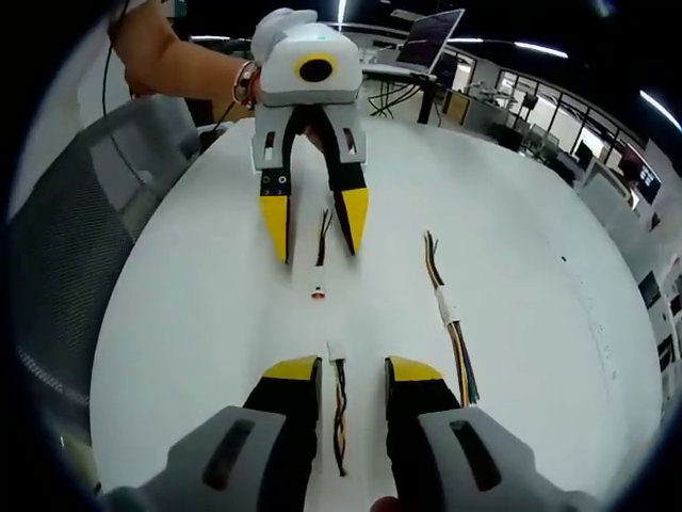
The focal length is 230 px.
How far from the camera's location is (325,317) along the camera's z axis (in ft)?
0.515

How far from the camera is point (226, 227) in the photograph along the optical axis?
205mm

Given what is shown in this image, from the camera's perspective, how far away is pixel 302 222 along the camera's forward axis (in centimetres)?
21.8

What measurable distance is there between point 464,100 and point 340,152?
4653 millimetres

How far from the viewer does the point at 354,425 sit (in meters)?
0.110

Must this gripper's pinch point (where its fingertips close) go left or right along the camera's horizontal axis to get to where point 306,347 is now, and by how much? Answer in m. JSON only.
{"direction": "left", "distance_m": 0.040}

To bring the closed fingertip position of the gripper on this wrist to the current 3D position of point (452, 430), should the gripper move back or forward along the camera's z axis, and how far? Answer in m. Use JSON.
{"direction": "back", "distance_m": 0.082}

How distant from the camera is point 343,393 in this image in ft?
0.404

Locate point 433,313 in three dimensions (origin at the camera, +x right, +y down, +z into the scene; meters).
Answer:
(0.067, 0.043, 0.166)

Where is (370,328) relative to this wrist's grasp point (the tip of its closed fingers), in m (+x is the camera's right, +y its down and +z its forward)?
(0.004, -0.006, 0.027)

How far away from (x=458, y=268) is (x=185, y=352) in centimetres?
24.5

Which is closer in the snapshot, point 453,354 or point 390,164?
point 453,354

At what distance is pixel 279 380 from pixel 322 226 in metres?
0.156

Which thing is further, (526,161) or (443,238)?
(526,161)

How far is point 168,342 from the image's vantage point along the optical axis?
123 mm

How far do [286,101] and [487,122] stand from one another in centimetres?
483.4

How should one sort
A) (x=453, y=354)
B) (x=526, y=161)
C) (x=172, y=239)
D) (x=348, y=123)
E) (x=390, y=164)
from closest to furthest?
(x=453, y=354)
(x=348, y=123)
(x=172, y=239)
(x=390, y=164)
(x=526, y=161)

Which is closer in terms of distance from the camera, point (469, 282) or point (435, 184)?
point (469, 282)

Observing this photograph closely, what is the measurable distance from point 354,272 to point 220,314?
0.113 meters

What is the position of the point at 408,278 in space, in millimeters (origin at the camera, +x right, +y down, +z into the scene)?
(50, 17, 185)

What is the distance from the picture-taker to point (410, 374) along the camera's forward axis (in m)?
0.087

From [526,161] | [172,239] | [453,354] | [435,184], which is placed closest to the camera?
[453,354]

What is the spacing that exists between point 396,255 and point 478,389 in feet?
0.445

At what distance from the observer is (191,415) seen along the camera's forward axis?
0.309 feet

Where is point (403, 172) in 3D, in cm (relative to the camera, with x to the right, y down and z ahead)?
(8.0, -12.8, 30.9)

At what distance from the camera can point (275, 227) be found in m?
0.156

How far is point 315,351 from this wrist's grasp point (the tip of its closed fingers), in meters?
0.036
